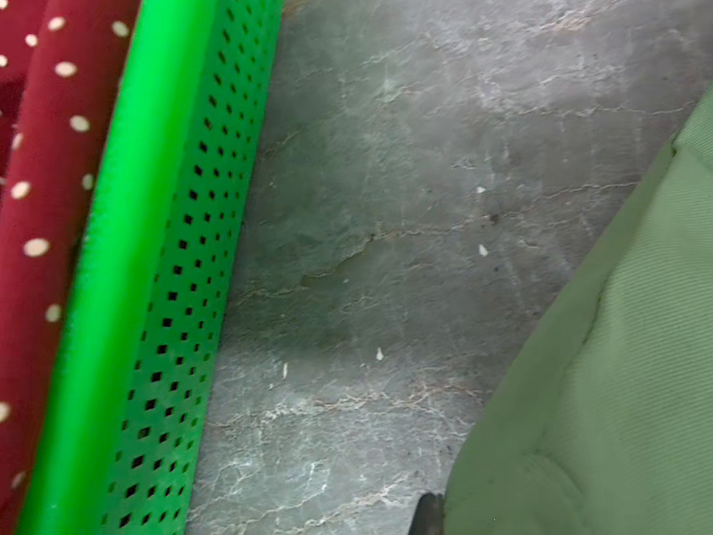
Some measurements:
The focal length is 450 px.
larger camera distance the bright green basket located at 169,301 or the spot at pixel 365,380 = spot at pixel 365,380
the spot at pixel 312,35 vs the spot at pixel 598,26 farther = spot at pixel 312,35
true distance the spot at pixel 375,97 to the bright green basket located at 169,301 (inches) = 4.6
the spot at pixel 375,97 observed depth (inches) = 8.1
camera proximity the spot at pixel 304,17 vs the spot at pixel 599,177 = spot at pixel 599,177
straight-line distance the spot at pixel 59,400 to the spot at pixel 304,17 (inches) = 7.2
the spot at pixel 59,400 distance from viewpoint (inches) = 4.1
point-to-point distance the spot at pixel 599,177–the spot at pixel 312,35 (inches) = 5.7
